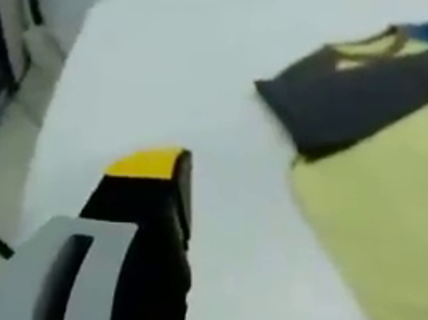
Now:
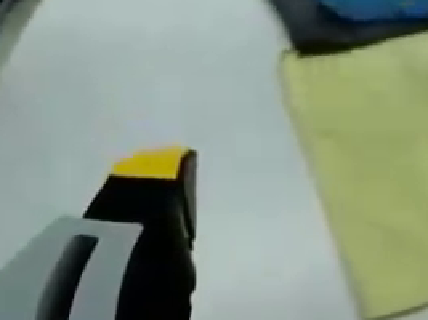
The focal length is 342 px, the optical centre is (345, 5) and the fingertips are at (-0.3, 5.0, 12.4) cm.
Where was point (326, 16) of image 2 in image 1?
[326, 113]
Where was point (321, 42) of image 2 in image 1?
[327, 143]
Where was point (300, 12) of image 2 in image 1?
[299, 112]
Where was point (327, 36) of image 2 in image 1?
[332, 135]
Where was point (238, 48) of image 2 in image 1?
[245, 159]
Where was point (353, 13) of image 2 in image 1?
[351, 103]
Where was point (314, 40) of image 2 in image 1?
[320, 142]
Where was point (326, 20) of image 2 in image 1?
[327, 117]
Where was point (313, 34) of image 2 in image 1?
[317, 135]
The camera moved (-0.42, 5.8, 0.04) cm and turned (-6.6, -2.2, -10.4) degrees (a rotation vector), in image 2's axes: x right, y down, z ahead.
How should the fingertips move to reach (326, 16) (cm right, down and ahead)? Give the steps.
In image 1: (326, 113)
Lens distortion: small
Corrected for the turn = (326, 113) rotated by (6.6, 2.2, 10.4) degrees = (324, 67)
Parallax in y = 67 - 16 = 51 px
Pixels from centre = 67 - 5 = 62 px
Depth = (focal length * move down - pixels from centre * move ahead) / parallax = (342 * 5.8 - 62 * 0.04) / 51 = (1983.6 - 2.48) / 51 = 1981.12 / 51 = 38.8 cm
Right of the camera = (x - centre x) * depth / focal length = (326 - 345) * 38.8 / 342 = -2.2 cm
Down from the camera = (y - centre y) * depth / focal length = (16 - 5) * 38.8 / 342 = 1.2 cm
Offset = (right, down, depth) - fingertips = (-2.2, 1.2, 38.8) - (-0.3, 5.0, 12.4) = (-1.9, -3.8, 26.4) cm
Is that point where the fingertips would close? no
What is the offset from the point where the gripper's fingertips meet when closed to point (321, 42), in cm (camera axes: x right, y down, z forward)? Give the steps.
In image 1: (327, 143)
Lens distortion: too large to triangulate
Estimated depth ≈ 33.7 cm
Right of the camera = (x - centre x) * depth / focal length = (321 - 345) * 33.7 / 342 = -2.4 cm
Down from the camera = (y - centre y) * depth / focal length = (42 - 5) * 33.7 / 342 = 3.6 cm
Offset = (right, down, depth) - fingertips = (-2.4, 3.6, 33.7) - (-0.3, 5.0, 12.4) = (-2.1, -1.4, 21.3) cm
Is that point where the fingertips would close? no
